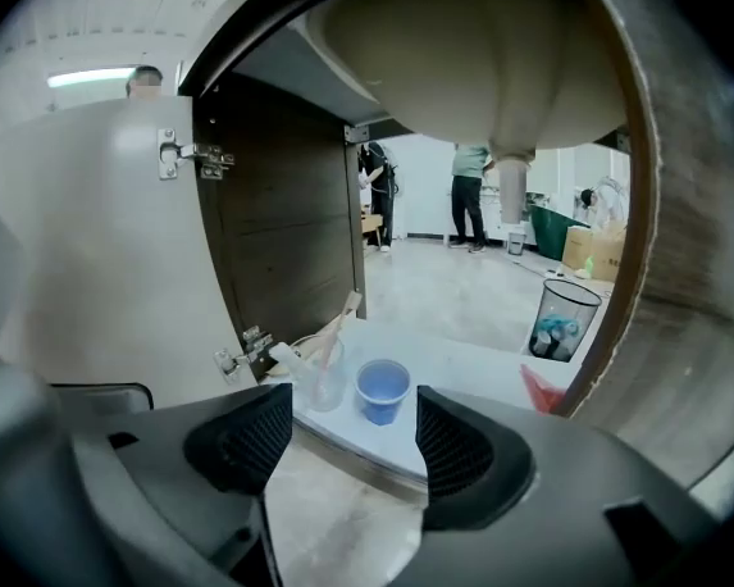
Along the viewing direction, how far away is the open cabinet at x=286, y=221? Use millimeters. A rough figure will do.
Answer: 334
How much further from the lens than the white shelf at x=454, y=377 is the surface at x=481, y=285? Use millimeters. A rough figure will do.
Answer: 1002
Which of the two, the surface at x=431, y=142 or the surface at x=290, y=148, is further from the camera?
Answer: surface at x=431, y=142
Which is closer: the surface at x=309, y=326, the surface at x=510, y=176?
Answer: surface at x=510, y=176
